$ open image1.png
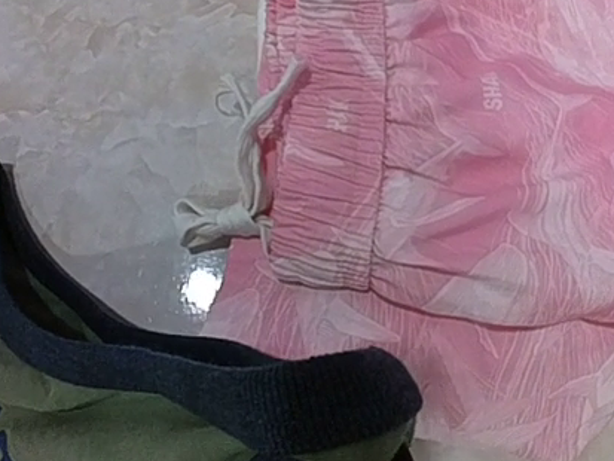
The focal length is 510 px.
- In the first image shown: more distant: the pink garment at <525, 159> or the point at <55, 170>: the point at <55, 170>
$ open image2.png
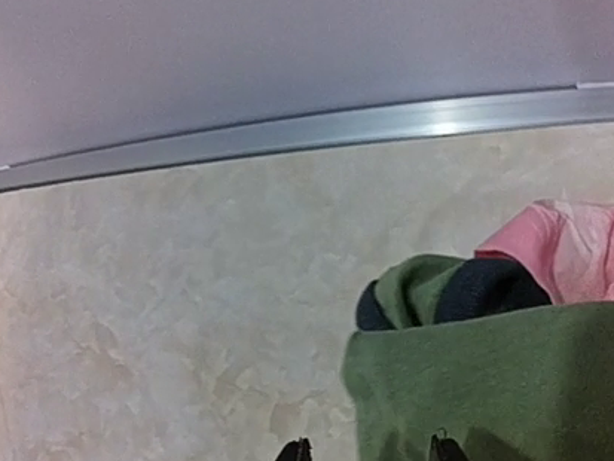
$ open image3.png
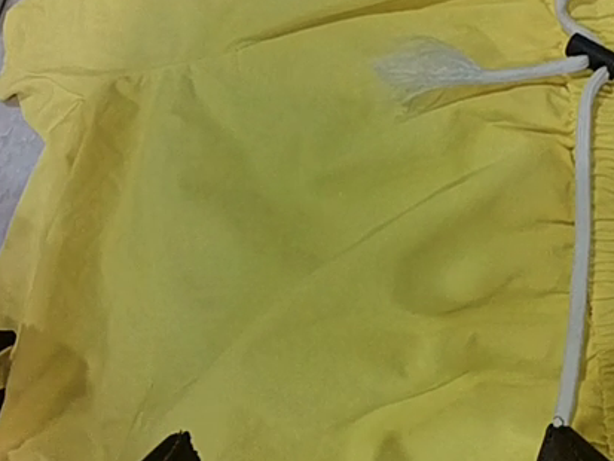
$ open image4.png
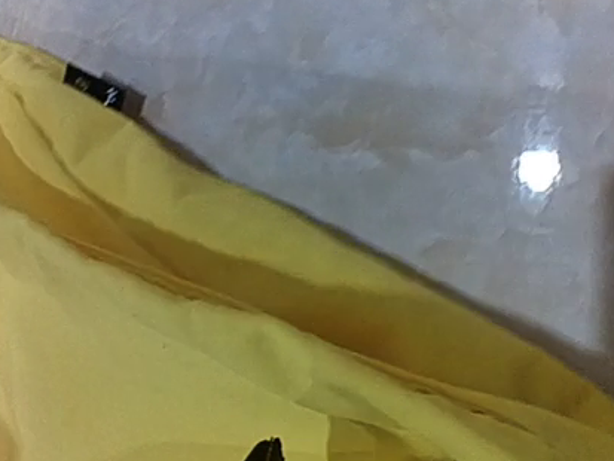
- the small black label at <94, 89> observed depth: 0.203 m
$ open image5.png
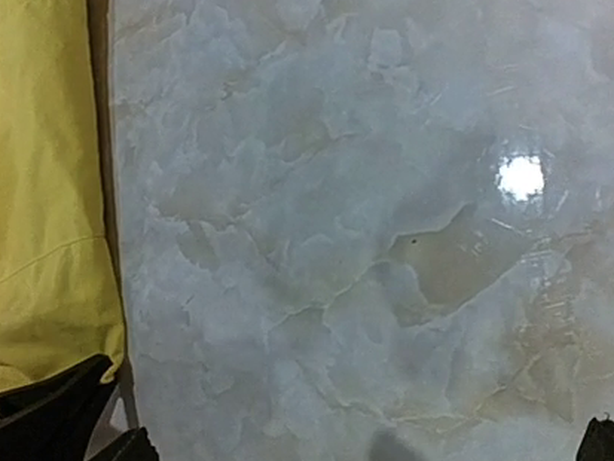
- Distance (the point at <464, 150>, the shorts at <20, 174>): 0.232 m
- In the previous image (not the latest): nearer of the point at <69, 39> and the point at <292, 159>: the point at <292, 159>
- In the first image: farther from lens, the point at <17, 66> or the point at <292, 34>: the point at <17, 66>
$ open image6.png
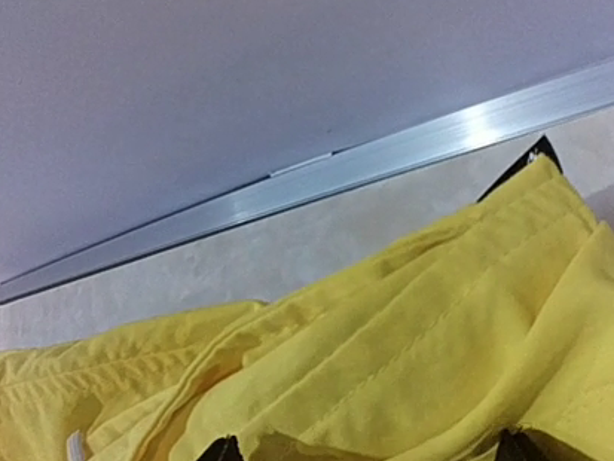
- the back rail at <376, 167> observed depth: 0.234 m
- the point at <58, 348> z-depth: 0.175 m
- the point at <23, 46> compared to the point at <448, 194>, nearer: the point at <23, 46>
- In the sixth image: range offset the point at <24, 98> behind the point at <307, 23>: 0.029 m
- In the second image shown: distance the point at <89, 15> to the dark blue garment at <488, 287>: 0.213 m
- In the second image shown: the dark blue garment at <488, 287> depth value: 0.133 m
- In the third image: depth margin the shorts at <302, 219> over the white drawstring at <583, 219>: 0.066 m
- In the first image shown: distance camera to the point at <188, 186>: 0.245 m
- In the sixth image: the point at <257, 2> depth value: 0.151 m
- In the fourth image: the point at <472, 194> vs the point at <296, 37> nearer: the point at <472, 194>
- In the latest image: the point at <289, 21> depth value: 0.160 m
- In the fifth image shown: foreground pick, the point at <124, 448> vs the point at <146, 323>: the point at <124, 448>
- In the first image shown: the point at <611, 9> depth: 0.220 m
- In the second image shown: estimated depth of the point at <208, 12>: 0.211 m
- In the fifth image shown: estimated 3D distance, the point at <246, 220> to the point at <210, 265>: 0.026 m
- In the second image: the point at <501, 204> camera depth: 0.221 m
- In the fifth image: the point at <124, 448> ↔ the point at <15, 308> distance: 0.203 m
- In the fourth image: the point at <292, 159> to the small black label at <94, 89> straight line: 0.107 m
